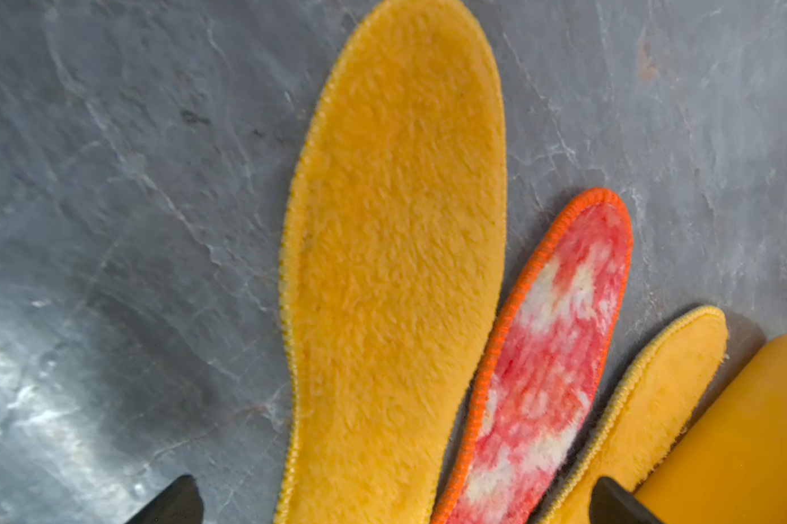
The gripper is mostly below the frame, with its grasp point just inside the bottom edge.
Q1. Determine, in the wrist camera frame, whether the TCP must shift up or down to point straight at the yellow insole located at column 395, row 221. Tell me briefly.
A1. Up from the camera's view.

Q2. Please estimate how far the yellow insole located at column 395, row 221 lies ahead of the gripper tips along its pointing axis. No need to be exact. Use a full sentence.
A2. The yellow insole located at column 395, row 221 is 5 cm ahead.

